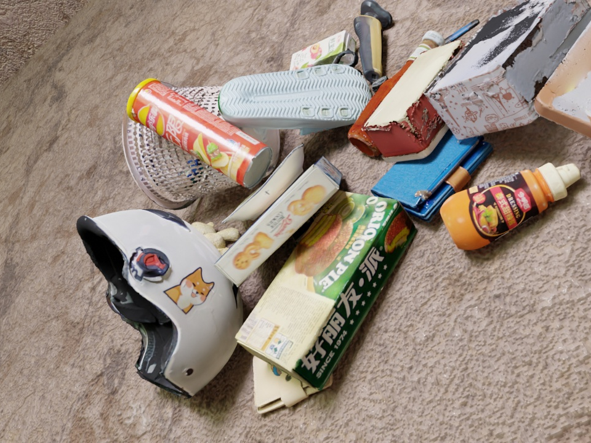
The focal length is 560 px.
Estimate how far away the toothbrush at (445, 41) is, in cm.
87.4
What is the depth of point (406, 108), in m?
0.70
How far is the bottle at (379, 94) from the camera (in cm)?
82.8
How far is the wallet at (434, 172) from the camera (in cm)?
72.2
